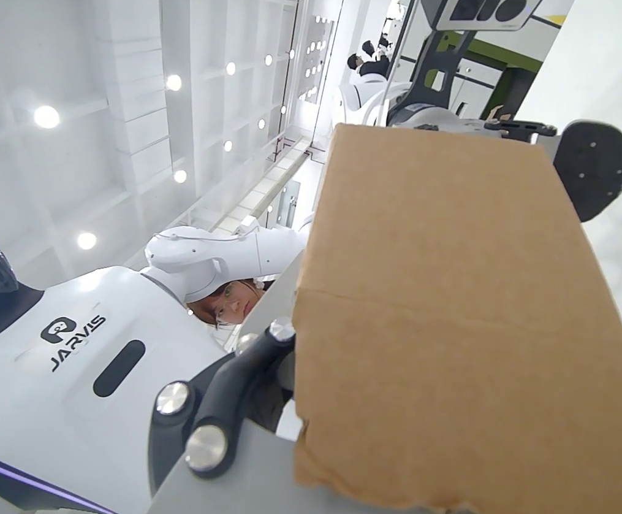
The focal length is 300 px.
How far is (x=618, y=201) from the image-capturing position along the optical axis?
0.230 metres

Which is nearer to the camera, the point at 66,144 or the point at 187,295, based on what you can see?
the point at 187,295

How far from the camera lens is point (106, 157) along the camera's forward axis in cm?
395.8

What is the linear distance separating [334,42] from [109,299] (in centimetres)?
613.8

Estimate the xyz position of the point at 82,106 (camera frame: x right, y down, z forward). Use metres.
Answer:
(-2.681, -1.757, 3.329)

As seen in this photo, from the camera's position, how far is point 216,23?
4026 mm

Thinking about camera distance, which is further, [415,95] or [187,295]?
[187,295]

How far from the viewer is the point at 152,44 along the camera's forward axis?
11.932 ft

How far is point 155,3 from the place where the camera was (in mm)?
3407

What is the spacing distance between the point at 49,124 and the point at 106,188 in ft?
3.791

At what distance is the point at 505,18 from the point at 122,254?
5154mm

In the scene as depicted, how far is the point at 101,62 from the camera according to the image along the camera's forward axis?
3381 millimetres

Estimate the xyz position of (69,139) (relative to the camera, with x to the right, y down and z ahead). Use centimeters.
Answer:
(-285.3, -138.3, 339.2)

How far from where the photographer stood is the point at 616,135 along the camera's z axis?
0.422 ft

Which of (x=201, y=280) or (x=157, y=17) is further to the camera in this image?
(x=157, y=17)

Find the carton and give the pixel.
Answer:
(455, 314)

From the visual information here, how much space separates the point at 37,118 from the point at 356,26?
4.731 m

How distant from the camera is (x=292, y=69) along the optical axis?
18.743 feet
